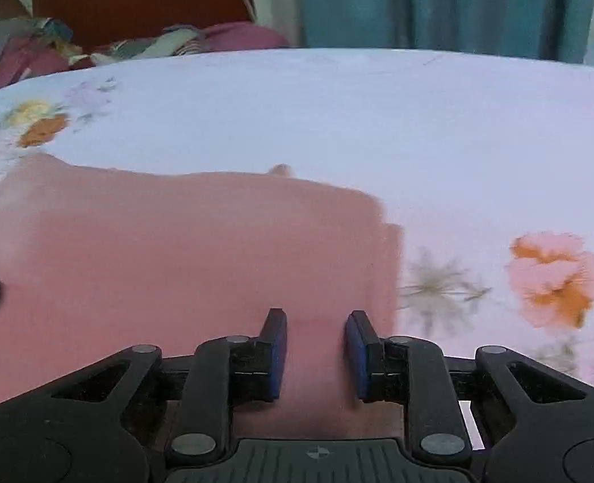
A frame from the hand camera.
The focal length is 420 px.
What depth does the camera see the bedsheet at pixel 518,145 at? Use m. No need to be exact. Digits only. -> 0.24
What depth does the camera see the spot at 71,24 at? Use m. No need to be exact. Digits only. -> 1.26
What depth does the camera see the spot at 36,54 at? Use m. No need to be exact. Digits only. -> 1.13
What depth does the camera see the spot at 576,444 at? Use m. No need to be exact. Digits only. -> 0.05
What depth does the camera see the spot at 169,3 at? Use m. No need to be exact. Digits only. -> 1.16
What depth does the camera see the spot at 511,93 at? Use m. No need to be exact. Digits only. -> 0.29
